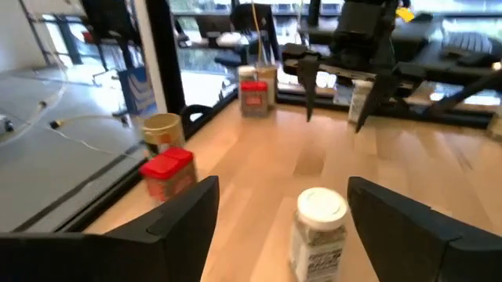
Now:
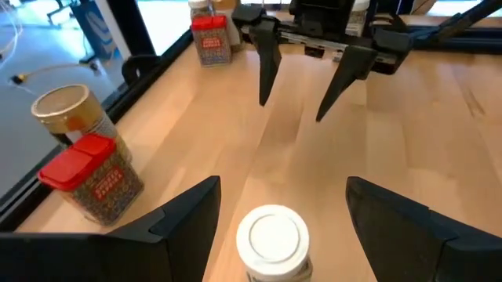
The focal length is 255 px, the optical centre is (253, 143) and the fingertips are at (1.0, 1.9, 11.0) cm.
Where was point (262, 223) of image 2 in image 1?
[315, 195]
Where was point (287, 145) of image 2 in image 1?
[314, 177]
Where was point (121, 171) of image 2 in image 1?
[192, 178]
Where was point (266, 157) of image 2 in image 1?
[297, 184]
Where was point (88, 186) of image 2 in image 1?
[172, 182]
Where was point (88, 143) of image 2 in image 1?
[175, 152]
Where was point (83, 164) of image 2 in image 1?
[173, 164]
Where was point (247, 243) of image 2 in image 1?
[306, 204]
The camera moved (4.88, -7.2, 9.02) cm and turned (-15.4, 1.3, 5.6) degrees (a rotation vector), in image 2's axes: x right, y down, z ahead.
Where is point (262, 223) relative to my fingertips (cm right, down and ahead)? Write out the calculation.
Match in image 1: (315, 195)
Lens distortion: small
Corrected for the turn = (315, 195) rotated by (15.4, -1.3, -5.6) degrees = (309, 120)
Parallax in y = 120 - 223 = -103 px
Pixels from centre = 120 - 143 = -23 px
Depth = (focal length * move down - pixels from centre * move ahead) / parallax = (255 * (-7.2) - (-23) * 9.02) / (-103) = (-1836 - (-207.46)) / (-103) = -1628.54 / (-103) = 15.8 cm
Right of the camera = (x - centre x) * depth / focal length = (262 - 253) * 15.8 / 255 = 0.6 cm
Down from the camera = (y - centre y) * depth / focal length = (223 - 143) * 15.8 / 255 = 5.0 cm
From the fingertips = (right, down, depth) - fingertips = (0.6, 5.0, 15.8) - (1.0, 1.9, 11.0) = (-0.4, 3.1, 4.8) cm
If I closed now, would that point be between the fingertips? no
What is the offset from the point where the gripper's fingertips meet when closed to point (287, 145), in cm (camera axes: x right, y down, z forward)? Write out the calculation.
Match in image 1: (314, 177)
Lens distortion: small
Corrected for the turn = (314, 177) rotated by (15.4, -1.3, -5.6) degrees = (308, 102)
Parallax in y = 102 - 145 = -43 px
Pixels from centre = 102 - 143 = -41 px
Depth = (focal length * move down - pixels from centre * move ahead) / parallax = (255 * (-7.2) - (-41) * 9.02) / (-43) = (-1836 - (-369.82)) / (-43) = -1466.18 / (-43) = 34.1 cm
Right of the camera = (x - centre x) * depth / focal length = (287 - 253) * 34.1 / 255 = 4.5 cm
Down from the camera = (y - centre y) * depth / focal length = (145 - 143) * 34.1 / 255 = 0.3 cm
From the fingertips = (right, down, depth) - fingertips = (4.5, 0.3, 34.1) - (1.0, 1.9, 11.0) = (3.5, -1.6, 23.1) cm
If I closed now, would that point be between the fingertips? no
